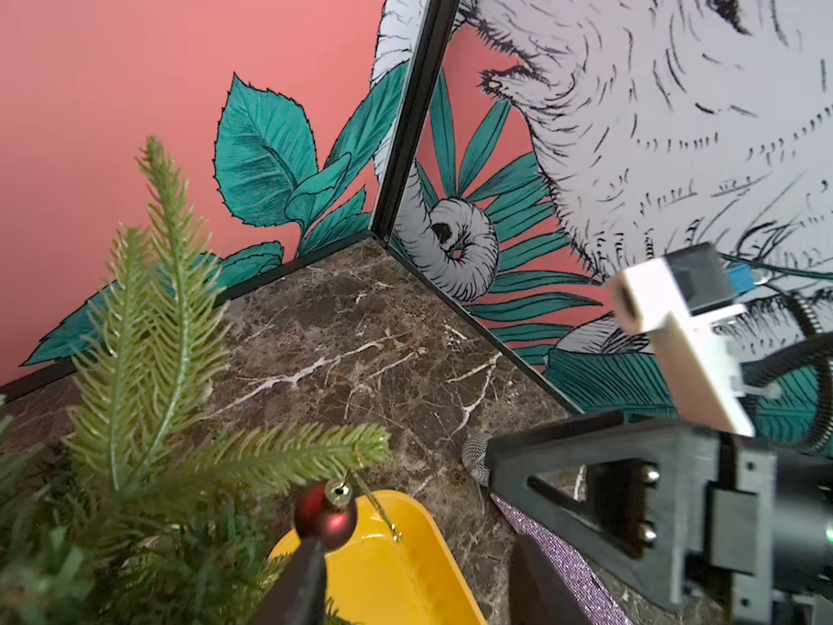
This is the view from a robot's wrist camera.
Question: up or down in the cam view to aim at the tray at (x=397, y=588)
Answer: down

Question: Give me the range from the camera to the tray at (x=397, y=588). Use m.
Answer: 0.446 metres

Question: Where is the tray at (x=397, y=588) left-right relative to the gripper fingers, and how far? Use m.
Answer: left: 0.018 metres

